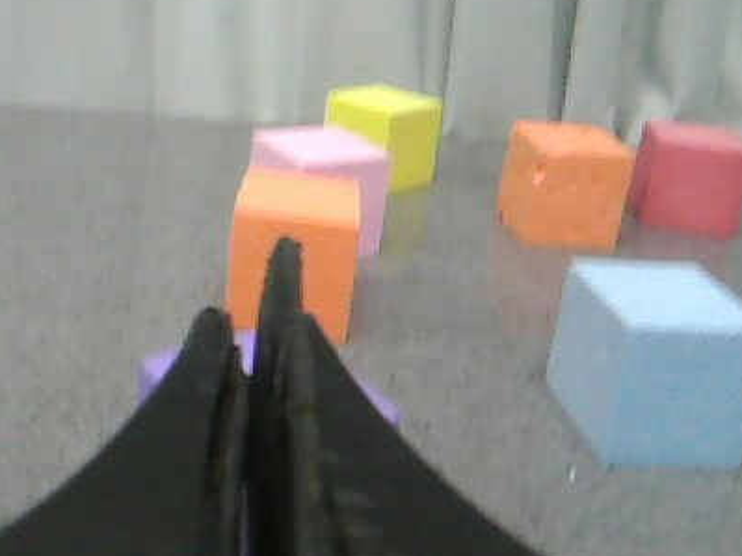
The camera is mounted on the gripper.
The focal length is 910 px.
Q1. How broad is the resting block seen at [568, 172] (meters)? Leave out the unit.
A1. 0.078

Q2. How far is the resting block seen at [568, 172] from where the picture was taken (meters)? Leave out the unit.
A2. 0.561

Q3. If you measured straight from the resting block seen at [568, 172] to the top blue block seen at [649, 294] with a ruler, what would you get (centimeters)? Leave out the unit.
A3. 19.8

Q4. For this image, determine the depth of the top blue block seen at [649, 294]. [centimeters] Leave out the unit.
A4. 37.1

